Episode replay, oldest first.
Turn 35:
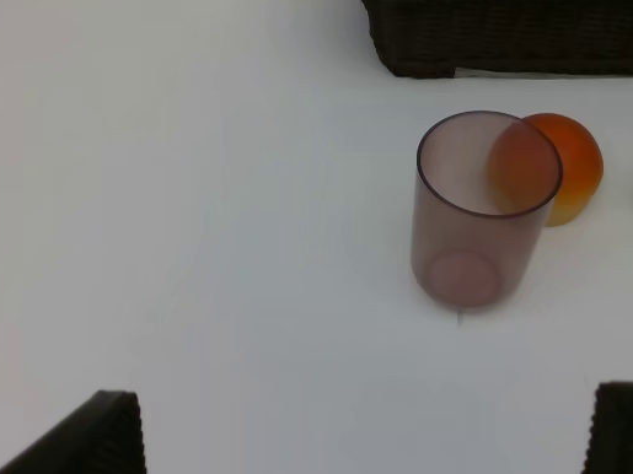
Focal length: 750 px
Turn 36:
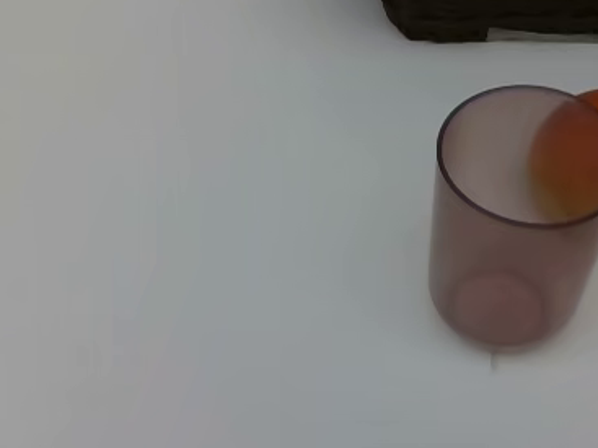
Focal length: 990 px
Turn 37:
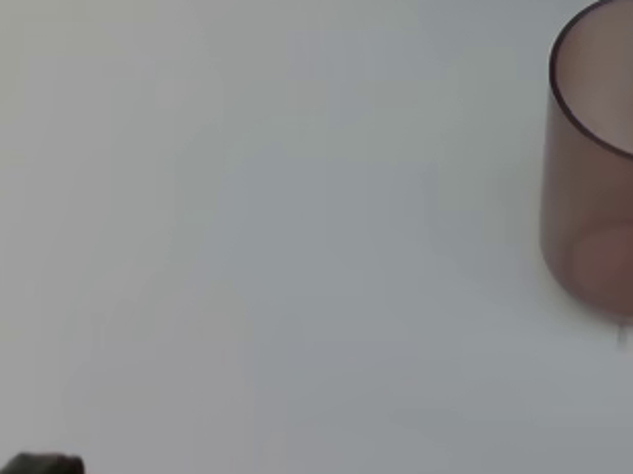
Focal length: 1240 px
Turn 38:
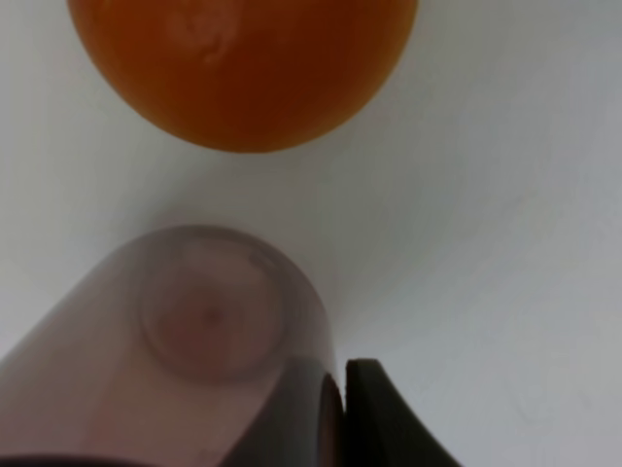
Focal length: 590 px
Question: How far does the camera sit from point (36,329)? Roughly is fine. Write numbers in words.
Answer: Two hundred one millimetres

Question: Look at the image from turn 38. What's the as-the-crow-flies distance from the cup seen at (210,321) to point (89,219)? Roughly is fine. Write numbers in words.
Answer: Fifty millimetres

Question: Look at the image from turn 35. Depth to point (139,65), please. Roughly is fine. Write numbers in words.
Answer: Five hundred forty-nine millimetres

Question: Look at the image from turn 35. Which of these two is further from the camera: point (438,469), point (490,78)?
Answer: Point (490,78)

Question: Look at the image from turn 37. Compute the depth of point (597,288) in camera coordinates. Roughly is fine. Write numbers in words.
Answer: Four hundred six millimetres

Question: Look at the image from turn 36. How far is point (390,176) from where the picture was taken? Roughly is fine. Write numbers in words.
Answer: Four hundred eighty-four millimetres

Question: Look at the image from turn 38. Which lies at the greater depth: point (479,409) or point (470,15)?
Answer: Point (479,409)

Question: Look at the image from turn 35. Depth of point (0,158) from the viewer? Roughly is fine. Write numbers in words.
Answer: Five hundred four millimetres

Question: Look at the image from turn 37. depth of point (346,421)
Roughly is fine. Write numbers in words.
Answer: Four hundred twelve millimetres

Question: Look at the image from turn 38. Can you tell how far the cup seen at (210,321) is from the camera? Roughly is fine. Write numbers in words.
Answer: One hundred eighty-seven millimetres

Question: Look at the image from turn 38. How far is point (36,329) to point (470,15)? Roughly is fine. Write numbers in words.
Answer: One hundred sixty-seven millimetres

